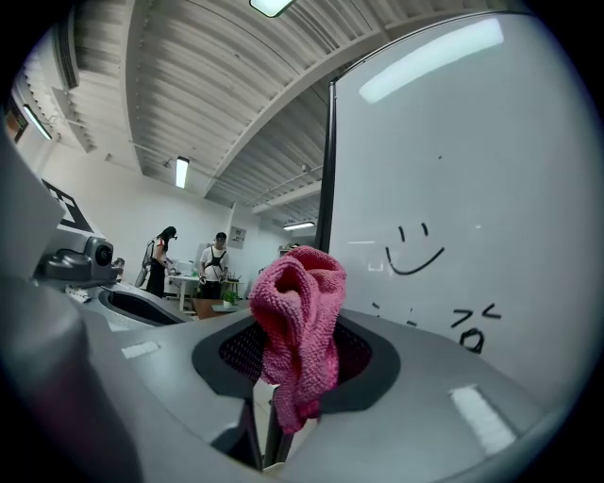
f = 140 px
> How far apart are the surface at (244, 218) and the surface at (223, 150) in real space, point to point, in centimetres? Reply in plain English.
The 3D distance between the surface at (244, 218) and the surface at (223, 150) comes to 216.9 cm.
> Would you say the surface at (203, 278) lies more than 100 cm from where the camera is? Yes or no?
Yes
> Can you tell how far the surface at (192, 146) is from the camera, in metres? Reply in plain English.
Relative to the camera, the surface at (192, 146) sits at a depth of 1.774 m.
